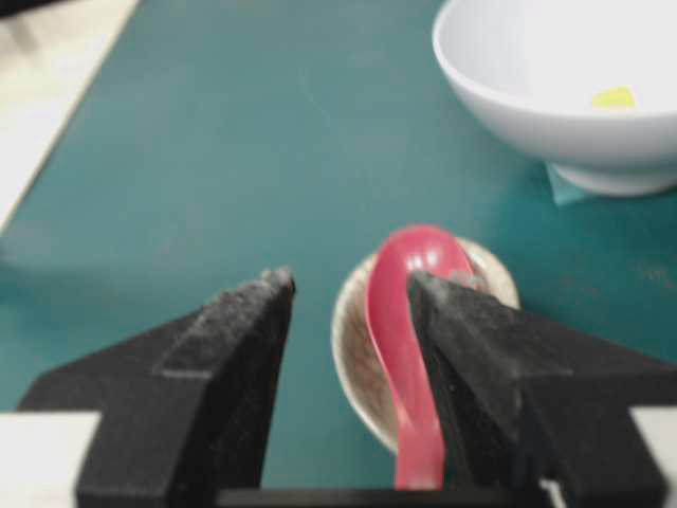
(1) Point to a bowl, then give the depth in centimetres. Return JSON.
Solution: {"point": [562, 121], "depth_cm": 23}
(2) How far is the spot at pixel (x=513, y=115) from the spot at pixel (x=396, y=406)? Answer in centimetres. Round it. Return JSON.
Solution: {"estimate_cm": 11}
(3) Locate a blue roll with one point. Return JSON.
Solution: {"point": null}
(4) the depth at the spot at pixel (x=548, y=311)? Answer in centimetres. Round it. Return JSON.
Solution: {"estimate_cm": 27}
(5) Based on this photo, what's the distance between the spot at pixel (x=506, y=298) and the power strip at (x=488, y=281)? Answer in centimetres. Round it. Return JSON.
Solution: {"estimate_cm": null}
